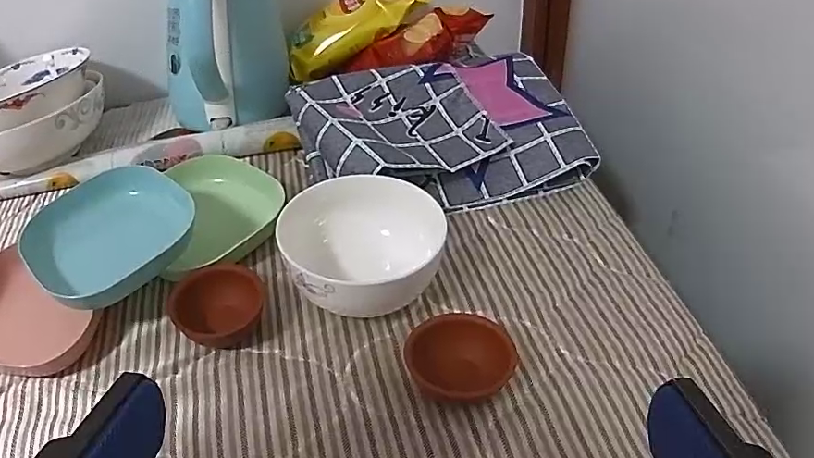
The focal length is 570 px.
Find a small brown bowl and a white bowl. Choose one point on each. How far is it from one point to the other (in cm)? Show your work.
Small brown bowl: pixel (460, 355), depth ≈ 37.4 cm
White bowl: pixel (362, 242), depth ≈ 44.5 cm
Gap in the image plane ≈ 10.2 cm
Depth gap = 44.5 − 37.4 = 7.1 cm
Straight-line distance = √(gap in the image plane² + depth gap²) = √(10.2² + 7.1²) = 12.4 cm
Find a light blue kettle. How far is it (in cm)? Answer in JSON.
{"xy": [223, 26], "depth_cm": 53.5}
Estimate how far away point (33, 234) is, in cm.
40.1
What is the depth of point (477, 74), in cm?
58.1
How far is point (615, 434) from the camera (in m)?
0.333
